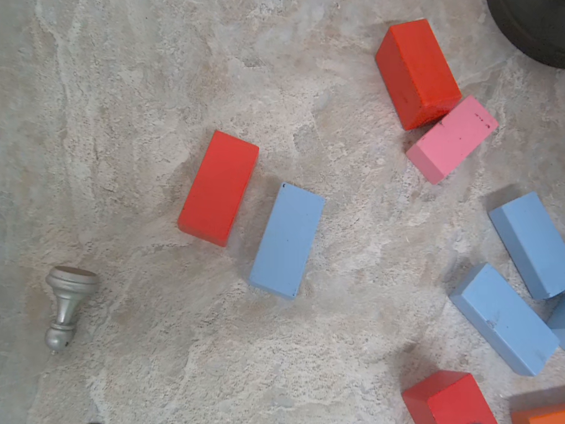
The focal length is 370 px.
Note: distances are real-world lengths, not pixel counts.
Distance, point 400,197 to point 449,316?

Around 74 mm, point to point.

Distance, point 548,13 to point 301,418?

Around 316 mm, point to point.

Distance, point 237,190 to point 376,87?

Around 124 mm, point to point.

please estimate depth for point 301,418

Roughly 196 mm from the viewpoint.

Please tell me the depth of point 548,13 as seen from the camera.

Point 548,13 sits about 278 mm away.

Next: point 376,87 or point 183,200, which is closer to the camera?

Point 183,200, it seems.

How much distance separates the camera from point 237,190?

214 mm, roughly.

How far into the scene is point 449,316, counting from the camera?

About 221 mm from the camera.

